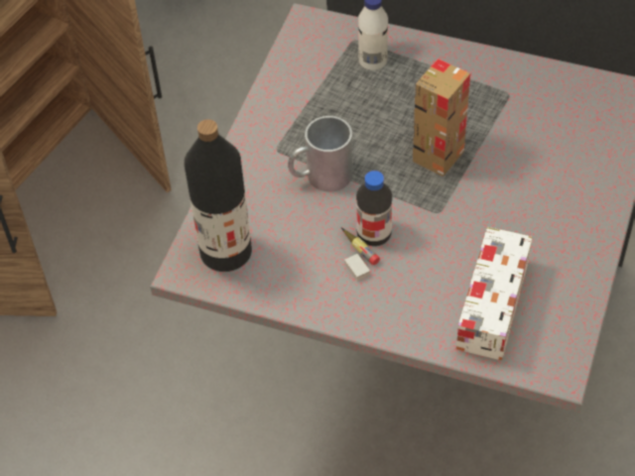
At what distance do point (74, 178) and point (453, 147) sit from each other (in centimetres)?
145.4

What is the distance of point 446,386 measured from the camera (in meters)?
3.020

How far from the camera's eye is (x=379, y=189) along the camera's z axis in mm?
2111

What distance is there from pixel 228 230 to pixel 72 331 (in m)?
1.161

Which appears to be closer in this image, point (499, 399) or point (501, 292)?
point (501, 292)

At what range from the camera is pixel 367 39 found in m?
2.384

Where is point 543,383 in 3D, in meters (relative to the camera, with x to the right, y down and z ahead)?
(0.349, 0.224, 2.035)

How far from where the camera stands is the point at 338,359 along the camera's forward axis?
3.072 meters

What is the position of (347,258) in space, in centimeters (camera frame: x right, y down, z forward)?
(5.0, 3.4, 217.3)

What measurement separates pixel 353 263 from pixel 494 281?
241 millimetres

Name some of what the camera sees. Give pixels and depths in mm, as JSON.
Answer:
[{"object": "box", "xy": [441, 116], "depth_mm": 2171}]

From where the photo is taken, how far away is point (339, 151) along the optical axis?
2.195 m

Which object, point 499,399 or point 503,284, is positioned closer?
point 503,284

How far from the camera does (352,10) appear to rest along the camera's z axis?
9.273 feet

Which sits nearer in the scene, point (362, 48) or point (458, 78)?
point (458, 78)

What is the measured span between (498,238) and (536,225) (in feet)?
0.421

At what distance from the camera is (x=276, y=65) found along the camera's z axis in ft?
8.075

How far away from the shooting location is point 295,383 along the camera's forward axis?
9.966ft
